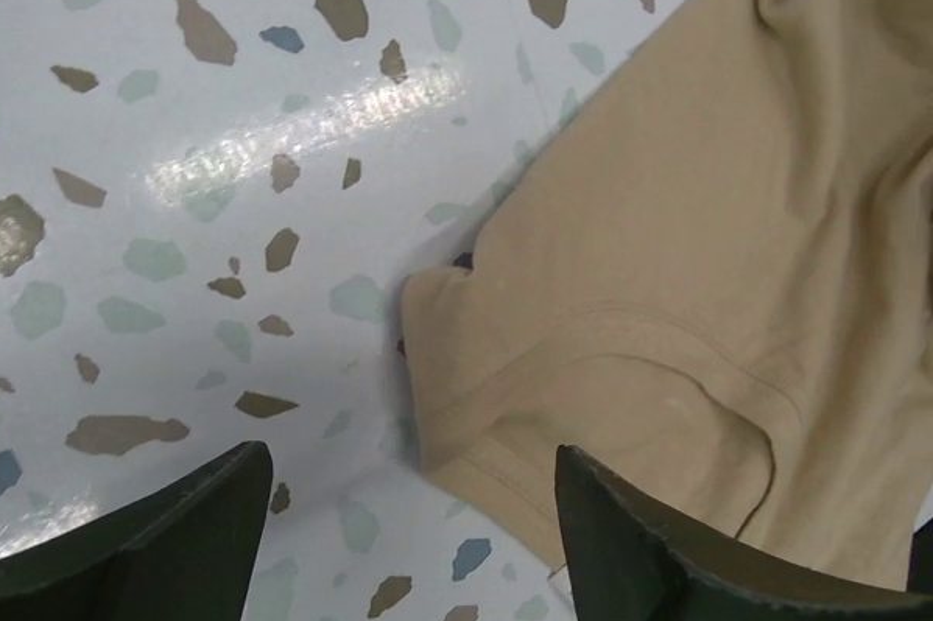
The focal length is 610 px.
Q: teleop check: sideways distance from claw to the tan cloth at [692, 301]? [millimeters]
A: Right: 109 millimeters.
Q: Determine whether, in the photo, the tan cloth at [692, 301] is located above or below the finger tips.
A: Above.
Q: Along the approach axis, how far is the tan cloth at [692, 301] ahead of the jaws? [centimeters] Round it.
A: 10 centimeters.
